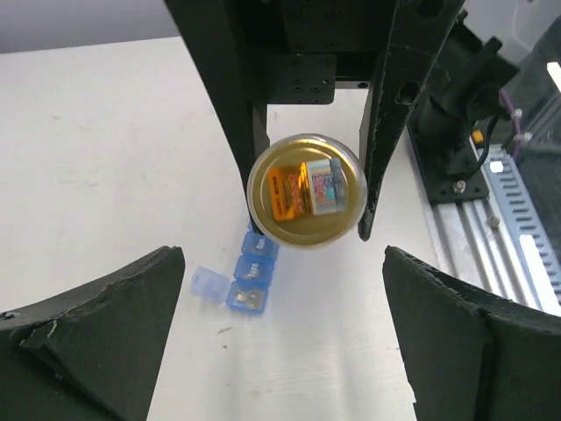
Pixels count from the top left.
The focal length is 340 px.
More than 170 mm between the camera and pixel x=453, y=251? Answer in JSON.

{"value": true}

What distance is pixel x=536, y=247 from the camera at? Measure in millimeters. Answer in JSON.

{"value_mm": 376}

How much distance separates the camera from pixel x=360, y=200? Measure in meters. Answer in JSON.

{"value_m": 0.118}

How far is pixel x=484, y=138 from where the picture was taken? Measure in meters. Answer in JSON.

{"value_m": 0.412}

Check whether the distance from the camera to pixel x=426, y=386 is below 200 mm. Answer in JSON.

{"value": true}

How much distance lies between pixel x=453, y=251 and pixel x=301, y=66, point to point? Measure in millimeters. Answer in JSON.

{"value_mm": 304}

